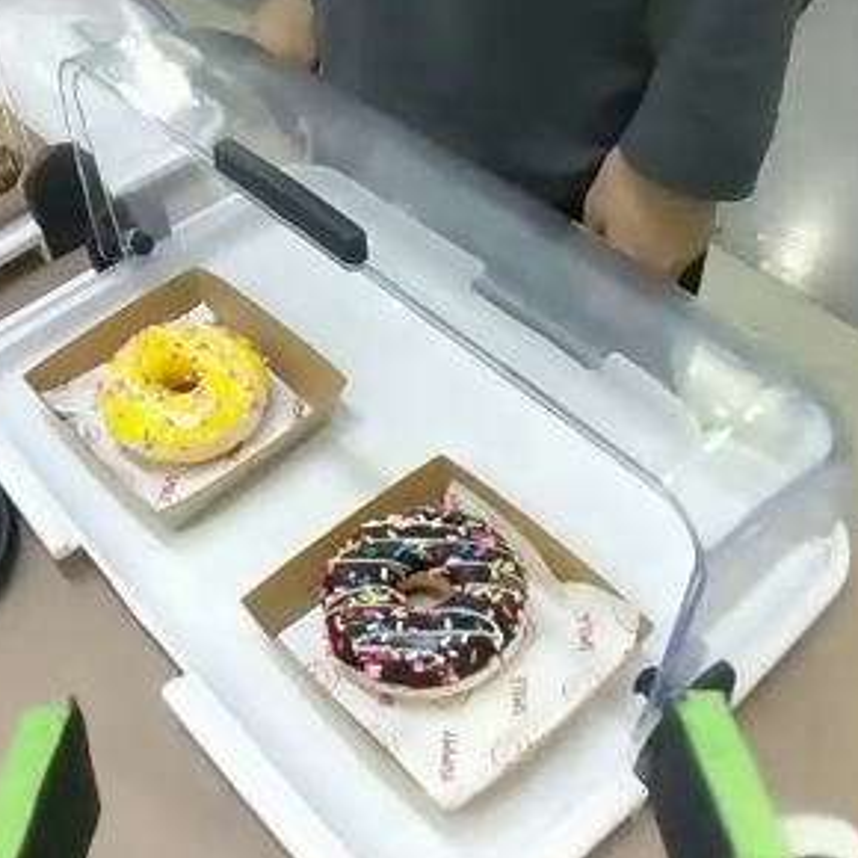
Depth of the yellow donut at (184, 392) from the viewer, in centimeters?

60.0 centimeters.

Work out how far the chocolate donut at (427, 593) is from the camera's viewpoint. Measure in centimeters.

49.2 centimeters.

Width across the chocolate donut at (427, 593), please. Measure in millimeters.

91 millimeters.

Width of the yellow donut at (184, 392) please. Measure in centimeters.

9.1 centimeters.

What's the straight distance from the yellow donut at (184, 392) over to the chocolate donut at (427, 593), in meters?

0.192 meters.

